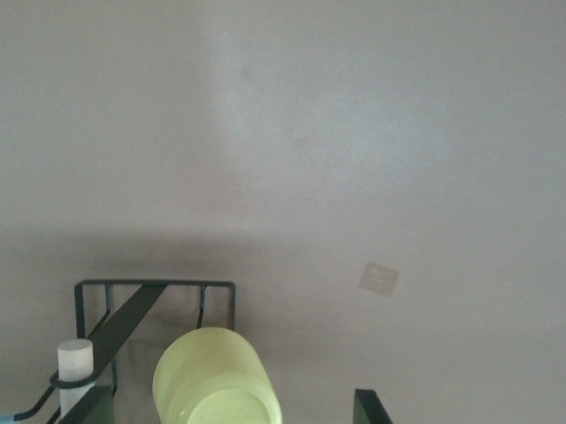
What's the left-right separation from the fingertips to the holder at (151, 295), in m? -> 0.072 meters left
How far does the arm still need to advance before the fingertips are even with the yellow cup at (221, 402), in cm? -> 3.6 centimeters
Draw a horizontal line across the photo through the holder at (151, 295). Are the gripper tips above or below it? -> below
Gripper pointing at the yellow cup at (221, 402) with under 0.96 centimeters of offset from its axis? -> no
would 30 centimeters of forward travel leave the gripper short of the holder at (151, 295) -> no
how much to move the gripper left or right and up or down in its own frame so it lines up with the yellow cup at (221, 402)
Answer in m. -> 0.010 meters left, then 0.020 meters down
